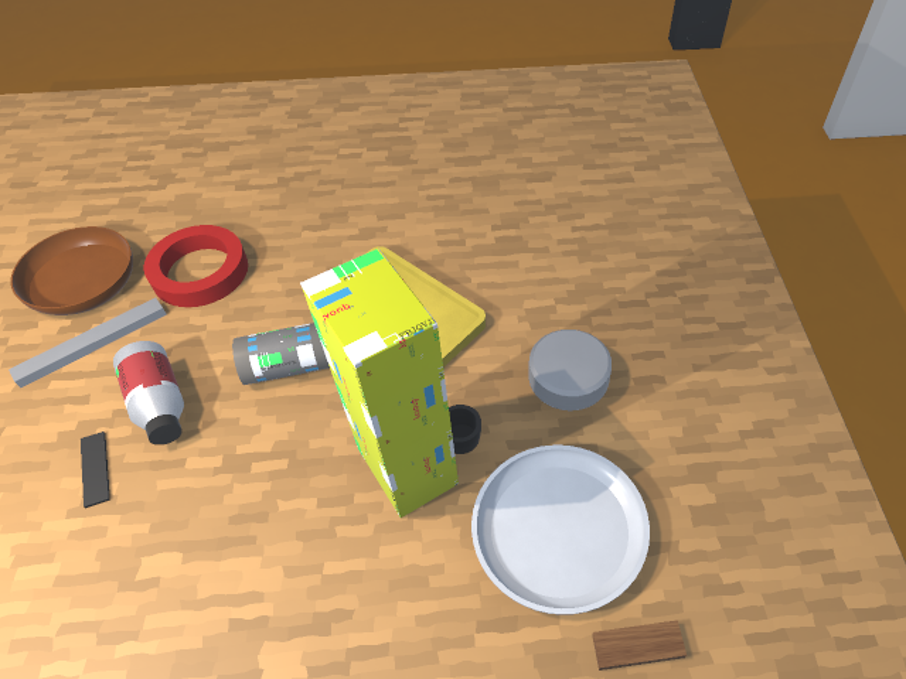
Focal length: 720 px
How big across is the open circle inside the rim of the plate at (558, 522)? 151 mm
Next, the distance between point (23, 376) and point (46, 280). 148 mm
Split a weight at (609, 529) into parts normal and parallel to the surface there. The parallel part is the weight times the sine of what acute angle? 0 deg
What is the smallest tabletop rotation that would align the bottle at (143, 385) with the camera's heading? 22 deg
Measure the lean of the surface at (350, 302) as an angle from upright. 90 deg
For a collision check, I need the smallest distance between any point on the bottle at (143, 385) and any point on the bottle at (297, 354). 57 mm
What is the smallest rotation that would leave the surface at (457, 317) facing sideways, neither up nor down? 90 deg
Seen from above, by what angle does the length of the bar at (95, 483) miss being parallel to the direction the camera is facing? 14 deg
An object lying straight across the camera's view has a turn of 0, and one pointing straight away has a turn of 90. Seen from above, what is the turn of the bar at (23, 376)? 36 deg
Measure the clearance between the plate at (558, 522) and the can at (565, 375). 48 mm
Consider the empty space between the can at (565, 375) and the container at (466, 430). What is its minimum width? 69 mm
